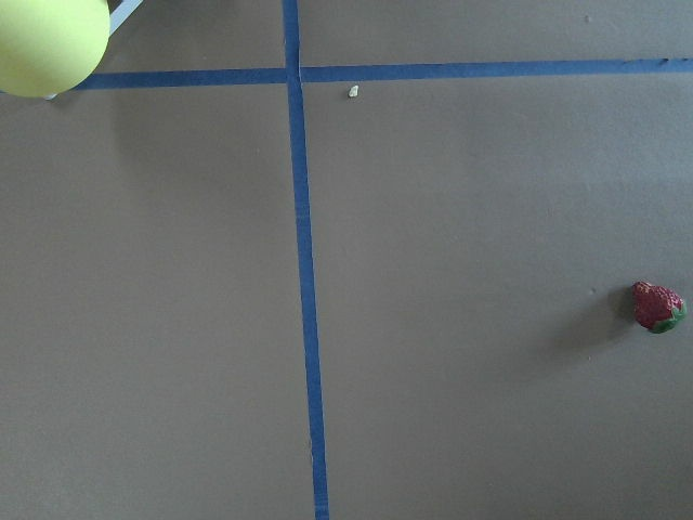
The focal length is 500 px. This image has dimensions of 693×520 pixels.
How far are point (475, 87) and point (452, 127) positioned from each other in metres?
0.03

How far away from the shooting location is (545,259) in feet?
1.18

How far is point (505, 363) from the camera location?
36.5cm

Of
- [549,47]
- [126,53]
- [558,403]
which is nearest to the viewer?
[126,53]

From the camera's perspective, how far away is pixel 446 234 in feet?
1.15

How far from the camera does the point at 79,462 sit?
1.123 ft

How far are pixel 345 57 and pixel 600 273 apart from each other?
0.24 metres

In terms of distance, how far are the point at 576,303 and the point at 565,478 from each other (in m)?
0.13

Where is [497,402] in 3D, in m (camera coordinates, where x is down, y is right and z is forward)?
(0.102, 0.110, 0.367)

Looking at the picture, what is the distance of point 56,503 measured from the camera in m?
0.34

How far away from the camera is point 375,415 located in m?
0.36

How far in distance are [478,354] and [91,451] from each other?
276 millimetres

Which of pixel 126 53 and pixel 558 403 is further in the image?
pixel 558 403

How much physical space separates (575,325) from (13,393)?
392mm

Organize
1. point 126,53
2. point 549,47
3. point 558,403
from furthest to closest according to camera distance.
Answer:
point 558,403, point 549,47, point 126,53

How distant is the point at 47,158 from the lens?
12.68 inches

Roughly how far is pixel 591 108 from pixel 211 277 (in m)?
0.29

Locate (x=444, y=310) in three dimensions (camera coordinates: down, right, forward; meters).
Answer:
(0.034, 0.069, 0.357)

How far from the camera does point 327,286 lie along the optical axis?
347 mm

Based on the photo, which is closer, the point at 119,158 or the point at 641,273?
the point at 119,158

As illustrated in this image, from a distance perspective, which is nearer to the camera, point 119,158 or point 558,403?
point 119,158

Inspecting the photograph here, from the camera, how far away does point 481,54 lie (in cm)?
34.2

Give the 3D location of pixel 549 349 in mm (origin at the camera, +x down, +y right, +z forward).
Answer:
(63, 147, 367)
